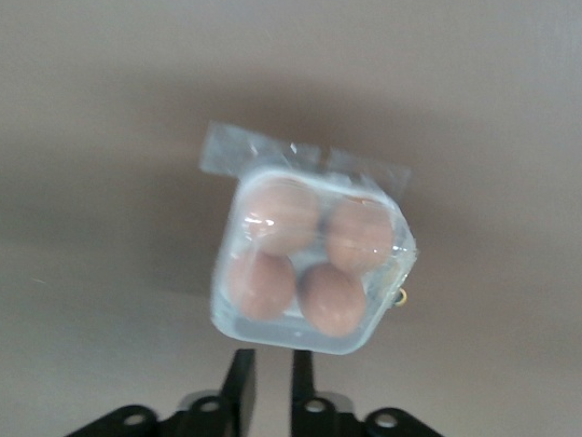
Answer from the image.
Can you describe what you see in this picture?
A clear plastic-wrapped tray holding four brown, egg-like objects sits on a plain greyish surface, just ahead of your black gripper fingers.
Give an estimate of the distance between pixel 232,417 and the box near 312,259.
Approximately 12.0 cm.
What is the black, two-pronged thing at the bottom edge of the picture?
It's your own gripper, with its two black fingers.
